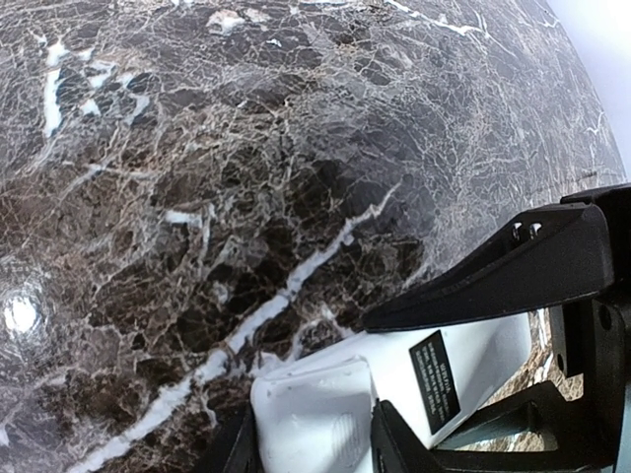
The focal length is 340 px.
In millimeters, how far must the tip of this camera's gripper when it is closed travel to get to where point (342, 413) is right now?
9

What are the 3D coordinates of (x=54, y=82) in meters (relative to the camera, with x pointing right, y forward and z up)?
(-0.085, 0.083, 0.052)

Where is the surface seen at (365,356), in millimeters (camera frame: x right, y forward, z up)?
(18, 99, -36)

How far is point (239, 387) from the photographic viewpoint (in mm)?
97

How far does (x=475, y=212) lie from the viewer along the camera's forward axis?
0.157 m

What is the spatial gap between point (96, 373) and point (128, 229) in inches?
1.74

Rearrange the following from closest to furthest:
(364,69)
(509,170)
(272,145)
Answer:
(272,145) < (364,69) < (509,170)

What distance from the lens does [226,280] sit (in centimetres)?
10.1

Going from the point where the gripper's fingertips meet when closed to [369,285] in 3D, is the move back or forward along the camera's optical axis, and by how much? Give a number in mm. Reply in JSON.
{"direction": "forward", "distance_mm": 30}

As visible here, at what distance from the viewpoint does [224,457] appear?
0.063 m

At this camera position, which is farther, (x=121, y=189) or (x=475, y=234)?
(x=475, y=234)

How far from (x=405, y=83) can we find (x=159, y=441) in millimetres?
180

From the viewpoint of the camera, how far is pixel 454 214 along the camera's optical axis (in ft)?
0.490

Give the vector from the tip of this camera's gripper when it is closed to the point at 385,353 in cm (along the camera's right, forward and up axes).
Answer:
(2.2, 0.9, 1.8)

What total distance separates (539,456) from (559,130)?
284 millimetres

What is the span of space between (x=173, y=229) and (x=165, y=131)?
0.032 metres

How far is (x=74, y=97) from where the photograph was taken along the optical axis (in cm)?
8.6

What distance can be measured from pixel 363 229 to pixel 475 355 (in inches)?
2.69

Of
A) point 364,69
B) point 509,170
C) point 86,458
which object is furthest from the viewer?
point 509,170

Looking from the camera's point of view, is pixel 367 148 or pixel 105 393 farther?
pixel 367 148

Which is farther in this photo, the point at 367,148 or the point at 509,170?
the point at 509,170

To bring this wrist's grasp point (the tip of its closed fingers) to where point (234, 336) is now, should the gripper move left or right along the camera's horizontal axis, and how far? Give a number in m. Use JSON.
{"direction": "left", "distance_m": 0.025}

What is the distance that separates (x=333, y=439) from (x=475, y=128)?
0.173m

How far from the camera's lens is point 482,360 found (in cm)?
11.9

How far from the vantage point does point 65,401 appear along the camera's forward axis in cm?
7.3

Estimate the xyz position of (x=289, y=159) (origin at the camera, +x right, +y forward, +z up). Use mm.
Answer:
(-6, 116, 28)

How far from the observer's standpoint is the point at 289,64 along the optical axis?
12.3 centimetres
